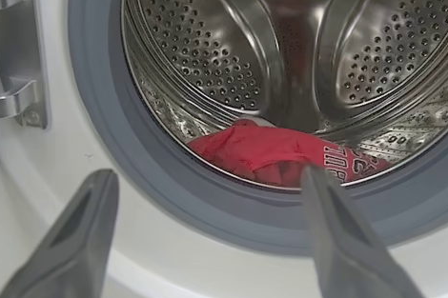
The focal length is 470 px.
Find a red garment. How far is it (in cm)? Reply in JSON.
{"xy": [263, 153], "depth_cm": 45.6}
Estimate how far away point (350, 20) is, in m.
0.674
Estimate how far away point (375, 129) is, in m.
0.721
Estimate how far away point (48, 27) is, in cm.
33.5
